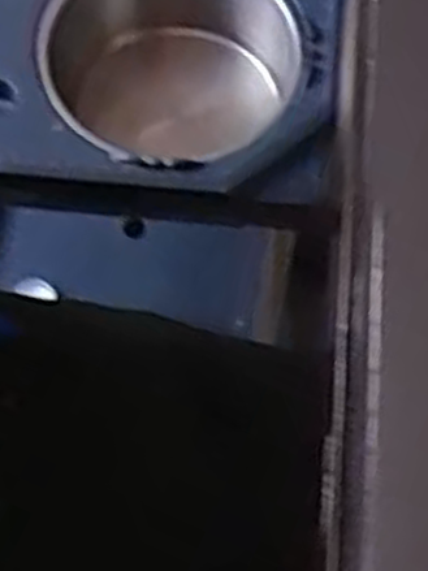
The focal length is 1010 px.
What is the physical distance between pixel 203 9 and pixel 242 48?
0.040m

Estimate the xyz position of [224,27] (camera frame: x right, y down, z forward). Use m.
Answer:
(0.009, -0.191, 0.775)

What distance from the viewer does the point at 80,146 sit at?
670 millimetres

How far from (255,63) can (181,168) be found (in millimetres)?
165

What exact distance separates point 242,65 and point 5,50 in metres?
0.173

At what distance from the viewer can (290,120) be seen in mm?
663

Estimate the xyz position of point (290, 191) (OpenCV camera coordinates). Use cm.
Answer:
(4.8, -5.8, 63.3)

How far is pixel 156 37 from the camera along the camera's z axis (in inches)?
30.86

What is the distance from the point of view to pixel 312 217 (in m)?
0.637

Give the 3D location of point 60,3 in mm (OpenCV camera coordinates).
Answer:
(-103, -191, 715)

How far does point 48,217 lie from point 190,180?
46.6cm

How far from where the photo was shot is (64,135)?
0.673 meters

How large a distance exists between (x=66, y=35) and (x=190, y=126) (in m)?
0.106

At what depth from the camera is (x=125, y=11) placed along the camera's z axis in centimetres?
72.3

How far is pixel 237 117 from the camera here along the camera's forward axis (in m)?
0.754

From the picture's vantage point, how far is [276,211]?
63.9 centimetres

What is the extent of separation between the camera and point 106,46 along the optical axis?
734 mm
